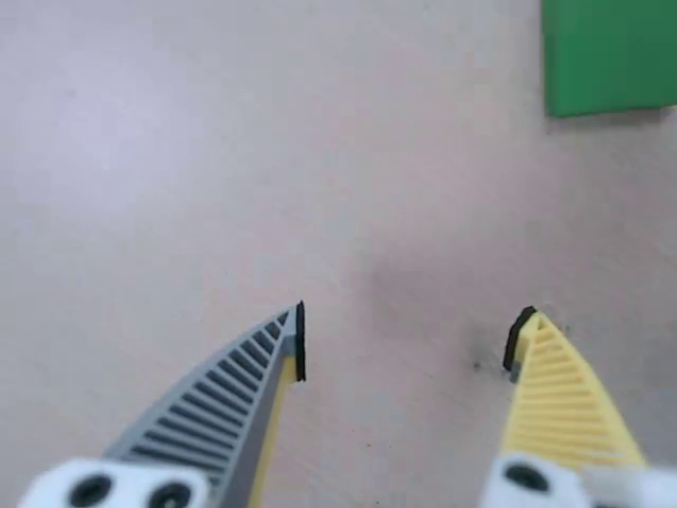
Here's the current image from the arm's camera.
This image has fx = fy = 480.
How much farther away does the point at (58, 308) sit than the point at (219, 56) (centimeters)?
About 2.5 centimeters

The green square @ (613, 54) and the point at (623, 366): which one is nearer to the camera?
The green square @ (613, 54)

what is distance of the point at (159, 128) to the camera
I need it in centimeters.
About 13.8 centimeters

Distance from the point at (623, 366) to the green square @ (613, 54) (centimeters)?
About 9.9 centimeters

